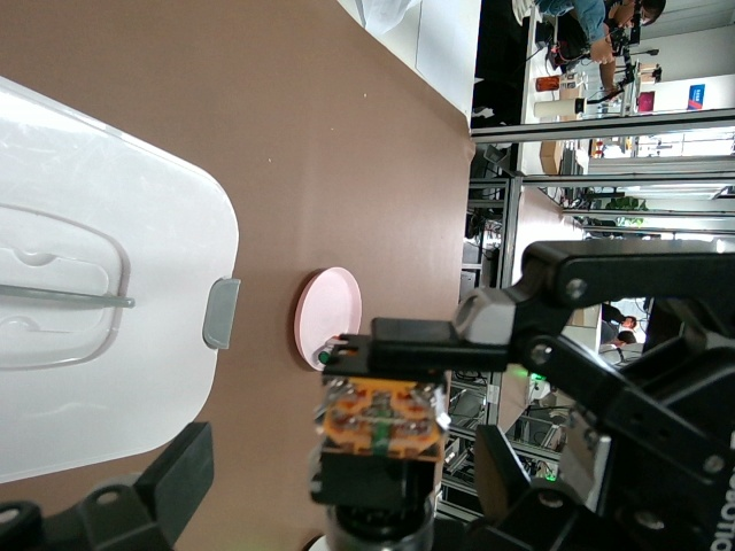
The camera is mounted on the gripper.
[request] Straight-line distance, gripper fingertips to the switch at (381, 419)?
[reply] 2 centimeters
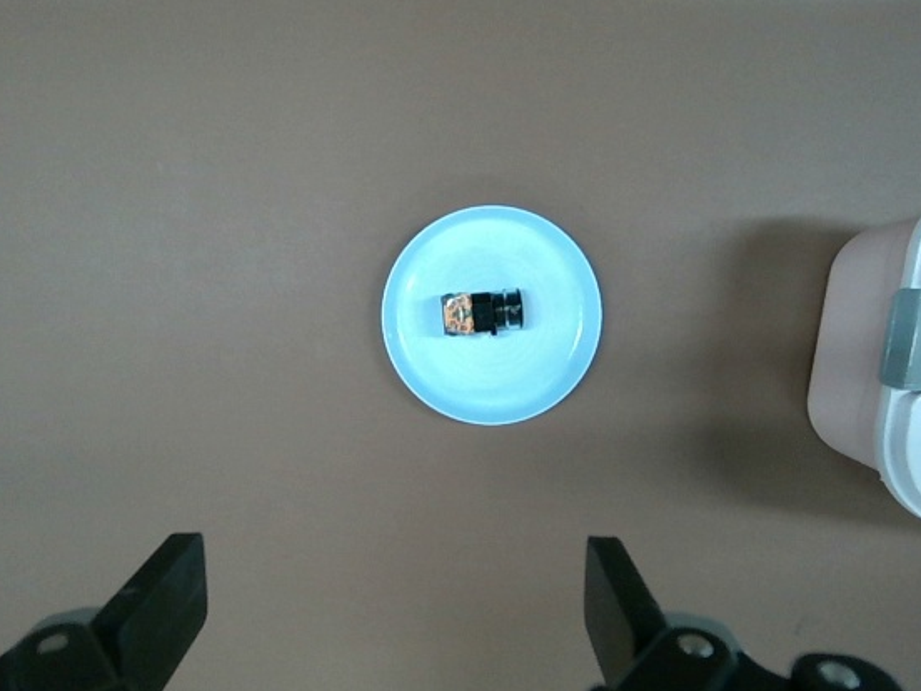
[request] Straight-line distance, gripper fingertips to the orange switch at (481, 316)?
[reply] 38 centimeters
